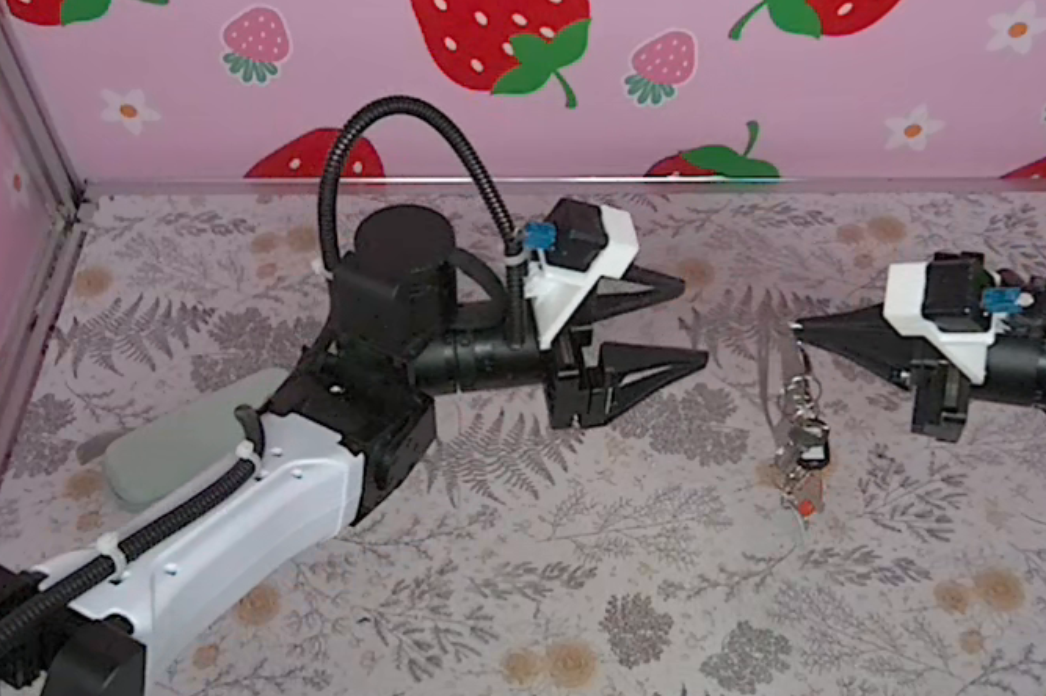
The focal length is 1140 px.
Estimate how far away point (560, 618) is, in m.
0.937
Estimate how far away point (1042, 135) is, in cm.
123.6
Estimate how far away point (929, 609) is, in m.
0.936
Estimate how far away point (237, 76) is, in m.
1.174
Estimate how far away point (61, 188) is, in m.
1.248
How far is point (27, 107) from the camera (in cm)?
116.5
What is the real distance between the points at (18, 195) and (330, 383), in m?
0.713
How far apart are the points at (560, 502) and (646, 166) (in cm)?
43.3
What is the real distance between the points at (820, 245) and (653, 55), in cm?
26.2
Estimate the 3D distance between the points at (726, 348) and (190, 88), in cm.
61.1
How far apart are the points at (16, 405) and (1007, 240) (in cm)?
100.8
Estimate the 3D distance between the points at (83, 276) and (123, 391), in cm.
16.2
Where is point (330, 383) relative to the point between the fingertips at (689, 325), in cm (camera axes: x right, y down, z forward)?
-21.8, 3.2, -7.7
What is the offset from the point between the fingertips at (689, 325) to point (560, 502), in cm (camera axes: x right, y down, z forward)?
-8.1, 16.2, 26.1
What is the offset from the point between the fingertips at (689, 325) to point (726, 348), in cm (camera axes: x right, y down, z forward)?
8.2, 3.2, 37.0
